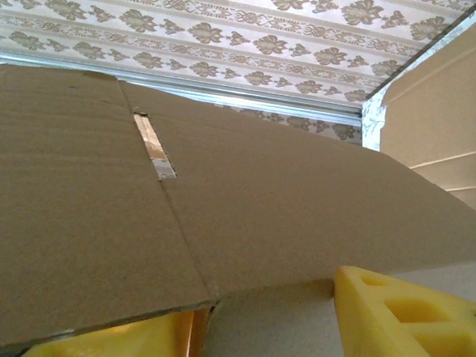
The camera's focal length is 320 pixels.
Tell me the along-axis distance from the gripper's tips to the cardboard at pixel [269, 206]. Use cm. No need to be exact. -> 3
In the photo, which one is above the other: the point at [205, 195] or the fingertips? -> the point at [205, 195]
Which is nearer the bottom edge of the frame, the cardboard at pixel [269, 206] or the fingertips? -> the fingertips
